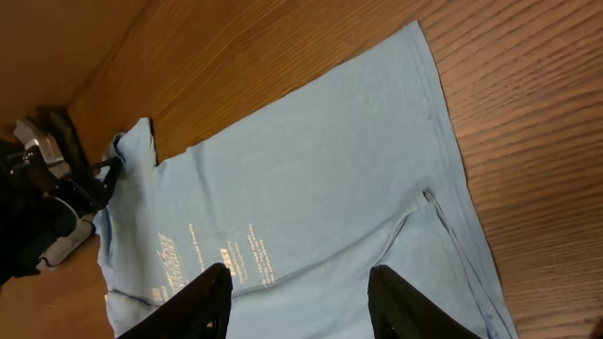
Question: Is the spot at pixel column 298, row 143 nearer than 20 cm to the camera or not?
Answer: No

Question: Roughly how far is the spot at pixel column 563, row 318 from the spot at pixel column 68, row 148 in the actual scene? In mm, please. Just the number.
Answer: 797

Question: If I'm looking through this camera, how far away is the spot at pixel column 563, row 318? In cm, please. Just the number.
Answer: 24.2

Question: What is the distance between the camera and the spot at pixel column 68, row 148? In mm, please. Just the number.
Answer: 620

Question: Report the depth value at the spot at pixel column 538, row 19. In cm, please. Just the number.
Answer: 23.2

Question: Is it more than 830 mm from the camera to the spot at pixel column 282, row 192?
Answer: No

